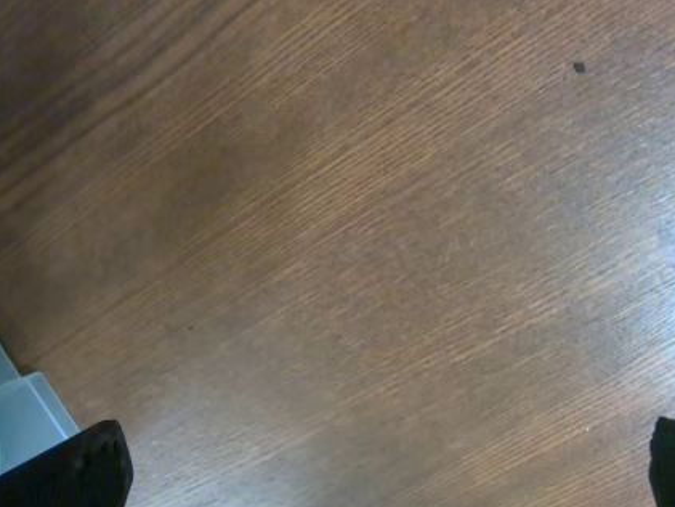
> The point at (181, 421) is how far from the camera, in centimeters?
~27.5 centimetres
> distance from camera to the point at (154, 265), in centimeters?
~26.1 centimetres
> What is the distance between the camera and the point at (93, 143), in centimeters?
~25.5 centimetres
